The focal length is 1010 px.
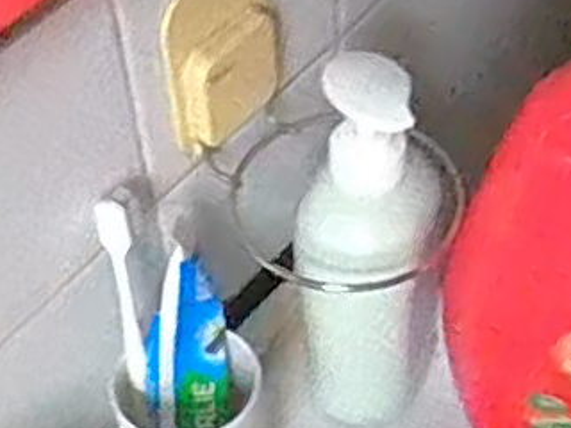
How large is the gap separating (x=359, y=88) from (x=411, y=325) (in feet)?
0.580

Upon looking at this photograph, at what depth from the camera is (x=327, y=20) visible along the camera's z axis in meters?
0.546

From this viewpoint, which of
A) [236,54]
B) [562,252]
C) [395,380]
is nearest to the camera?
[562,252]

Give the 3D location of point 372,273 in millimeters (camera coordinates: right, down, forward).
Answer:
(40, 28, 478)

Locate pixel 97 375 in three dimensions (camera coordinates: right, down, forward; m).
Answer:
(-0.094, 0.081, 0.501)

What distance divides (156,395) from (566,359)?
192 mm

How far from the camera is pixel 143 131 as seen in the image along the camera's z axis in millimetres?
455

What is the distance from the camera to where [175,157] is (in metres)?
0.479

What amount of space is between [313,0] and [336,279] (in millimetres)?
152

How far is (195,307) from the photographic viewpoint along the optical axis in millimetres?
480

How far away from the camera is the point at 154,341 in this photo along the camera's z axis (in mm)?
484

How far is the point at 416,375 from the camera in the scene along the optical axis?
565 mm

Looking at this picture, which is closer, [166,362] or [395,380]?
[166,362]

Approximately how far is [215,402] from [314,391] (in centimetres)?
8.3

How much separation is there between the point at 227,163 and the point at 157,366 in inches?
4.22

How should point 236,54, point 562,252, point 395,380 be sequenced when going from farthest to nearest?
point 395,380 → point 236,54 → point 562,252

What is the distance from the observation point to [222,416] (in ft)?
1.641

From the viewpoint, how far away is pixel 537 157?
39.9 cm

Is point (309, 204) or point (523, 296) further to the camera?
point (309, 204)

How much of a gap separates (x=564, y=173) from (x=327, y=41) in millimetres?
197

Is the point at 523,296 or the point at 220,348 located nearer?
the point at 523,296

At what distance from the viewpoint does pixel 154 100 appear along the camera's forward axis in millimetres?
450

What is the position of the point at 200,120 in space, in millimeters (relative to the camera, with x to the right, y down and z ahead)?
(-40, -44, 471)
